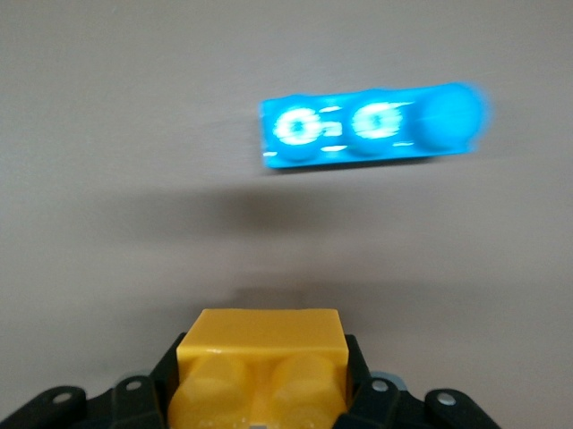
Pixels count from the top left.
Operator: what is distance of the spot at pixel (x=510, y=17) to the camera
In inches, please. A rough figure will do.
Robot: approx. 8 in
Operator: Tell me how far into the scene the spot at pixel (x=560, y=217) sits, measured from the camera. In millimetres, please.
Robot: approx. 207 mm
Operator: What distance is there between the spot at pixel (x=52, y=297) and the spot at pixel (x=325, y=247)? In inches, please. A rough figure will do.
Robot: approx. 7 in
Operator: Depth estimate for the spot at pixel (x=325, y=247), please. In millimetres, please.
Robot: approx. 210 mm
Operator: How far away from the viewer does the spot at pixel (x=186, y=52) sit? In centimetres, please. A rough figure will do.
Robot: approx. 19 cm
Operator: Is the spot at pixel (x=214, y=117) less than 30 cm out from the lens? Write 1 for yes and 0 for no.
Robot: 1
